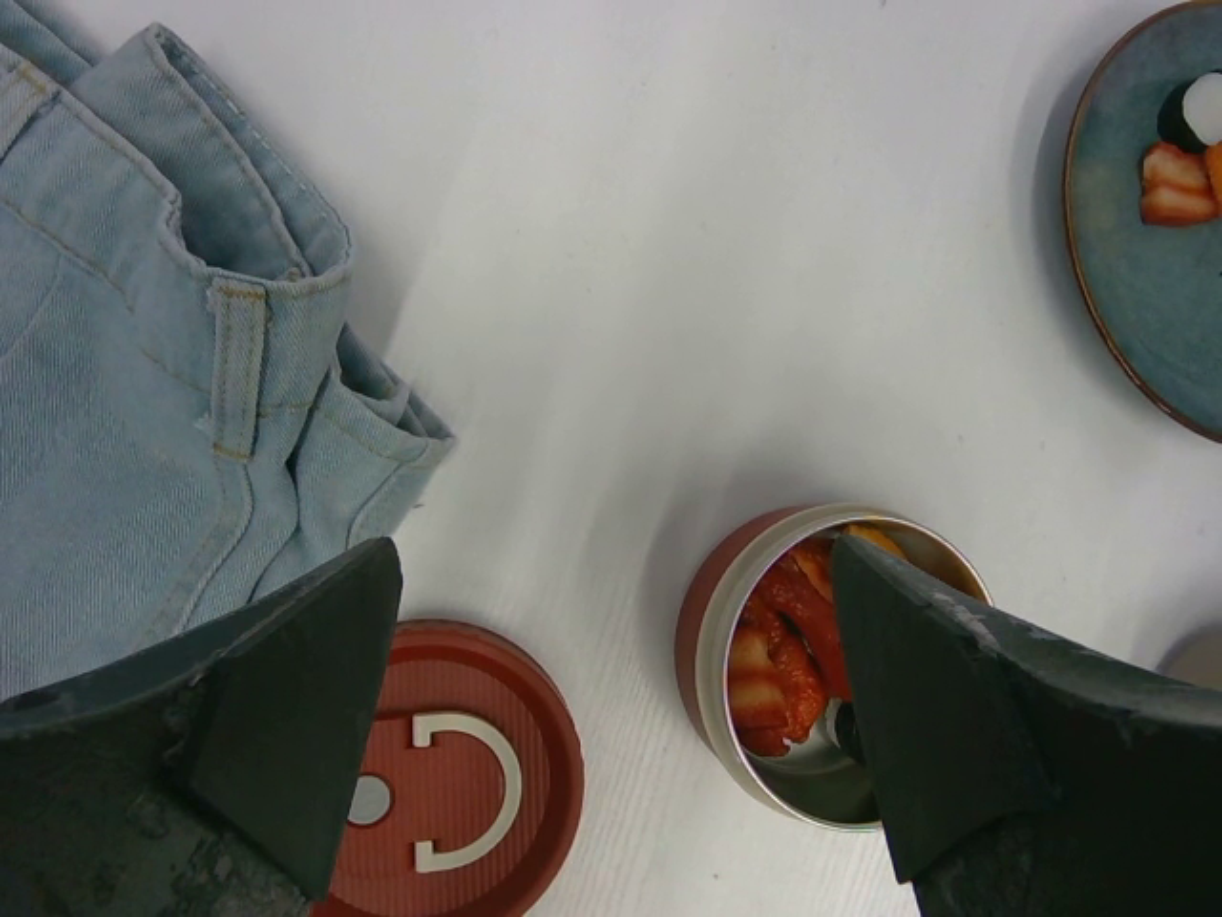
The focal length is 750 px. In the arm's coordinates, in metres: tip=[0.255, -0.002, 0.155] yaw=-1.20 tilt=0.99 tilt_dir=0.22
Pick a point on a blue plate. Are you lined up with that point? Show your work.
Blue plate: at (1148, 277)
Going straight down, the gripper lands at: (535, 540)
Gap right in the image ~ 0.289 m
Gap up in the image ~ 0.118 m
Image right, in the arm's axes = (cos(yaw), sin(yaw)) = (cos(-1.20), sin(-1.20)) = (0.362, -0.932)
Image up, in the arm's axes = (-sin(yaw), cos(yaw)) = (0.932, 0.362)
Move = gap right * image right + gap up * image up = 0.289 * (0.362, -0.932) + 0.118 * (0.932, 0.362) = (0.215, -0.227) m
Target = tip + move = (0.255, -0.002) + (0.215, -0.227) = (0.470, -0.229) m
Distance to move = sqrt(0.215**2 + (-0.227)**2) = 0.313 m
Lined up (within 0.02 m)? 0.313 >= 0.02, so no
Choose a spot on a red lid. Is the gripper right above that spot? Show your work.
Red lid: at (464, 812)
Going straight down, the gripper lands at: (535, 540)
Gap right in the image ~ -0.027 m
Gap up in the image ~ -0.095 m
Image right, in the arm's axes = (cos(yaw), sin(yaw)) = (cos(-1.20), sin(-1.20)) = (0.362, -0.932)
Image up, in the arm's axes = (-sin(yaw), cos(yaw)) = (0.932, 0.362)
Move = gap right * image right + gap up * image up = -0.027 * (0.362, -0.932) + (-0.095) * (0.932, 0.362) = (-0.098, -0.009) m
Target = tip + move = (0.255, -0.002) + (-0.098, -0.009) = (0.157, -0.011) m
Distance to move = sqrt((-0.098)**2 + (-0.009)**2) = 0.098 m
Lined up (within 0.02 m)? 0.098 >= 0.02, so no
